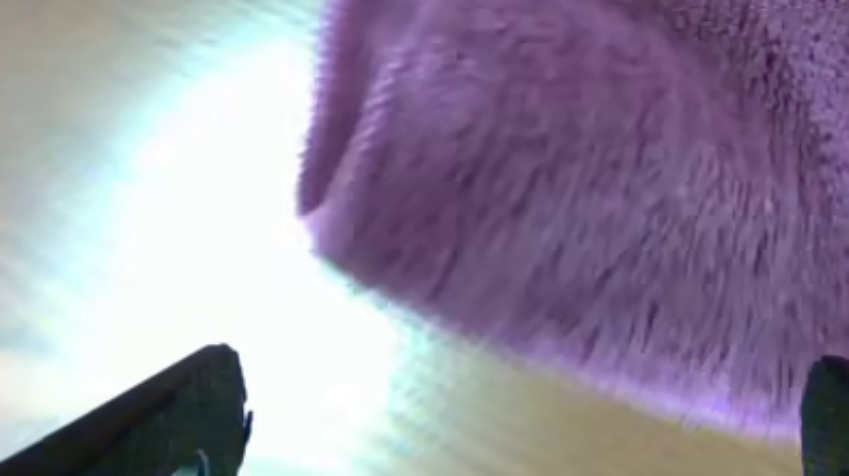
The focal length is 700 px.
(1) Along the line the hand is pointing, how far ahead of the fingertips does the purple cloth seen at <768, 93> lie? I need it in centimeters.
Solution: 5.4 cm
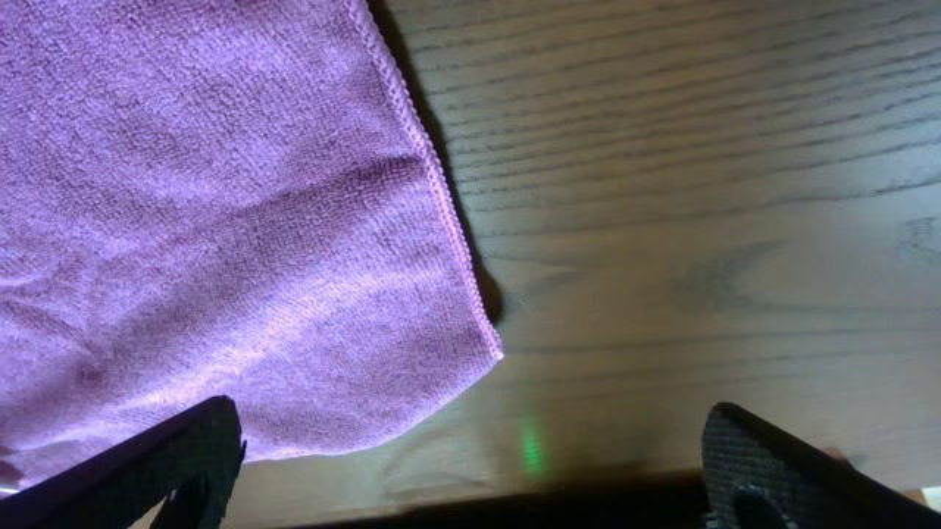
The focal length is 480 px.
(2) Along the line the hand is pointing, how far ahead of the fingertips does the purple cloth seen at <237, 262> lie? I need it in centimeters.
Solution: 8.2 cm
